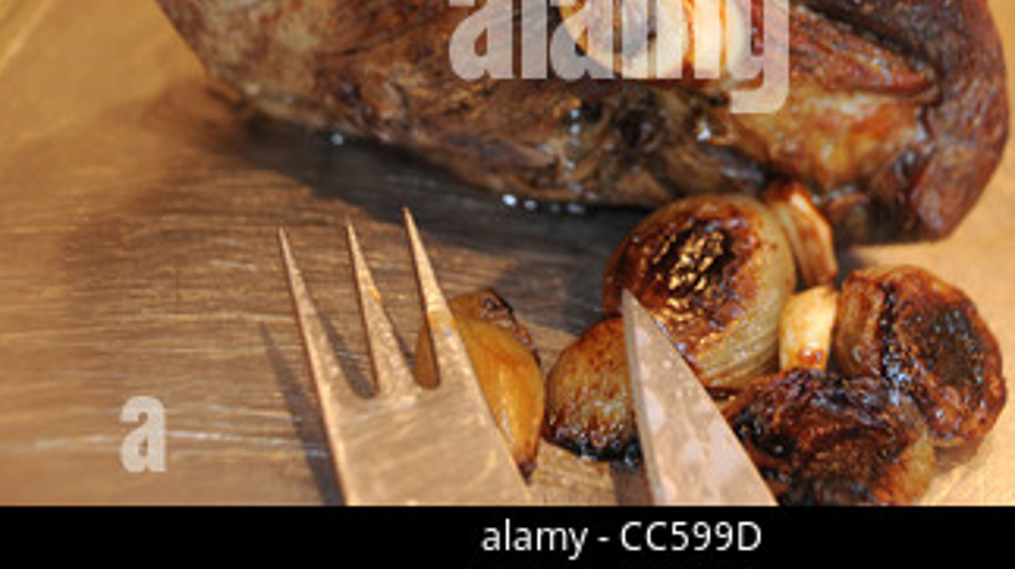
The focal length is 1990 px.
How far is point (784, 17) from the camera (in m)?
0.321
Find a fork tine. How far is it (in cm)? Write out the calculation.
Pixel: (315, 341)
Opposite edges: (281, 231), (331, 425)
Size in pixels = sqrt((331 - 281)^2 + (425 - 231)^2) = 200 px
Actual size ≈ 3.0 cm
Distance = focal length * actual size / size in pixels = 1990 * 3.0 / 200 = 29.9 cm
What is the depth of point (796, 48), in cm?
32.5
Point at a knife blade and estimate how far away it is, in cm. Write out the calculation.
Pixel: (683, 425)
Opposite edges: (623, 293), (724, 504)
Size in pixels = sqrt((724 - 623)^2 + (504 - 293)^2) = 234 px
Actual size ≈ 3.4 cm
Distance = focal length * actual size / size in pixels = 1990 * 3.4 / 234 = 28.9 cm
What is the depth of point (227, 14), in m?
0.339
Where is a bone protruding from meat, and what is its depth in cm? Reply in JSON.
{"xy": [655, 11], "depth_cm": 30.5}
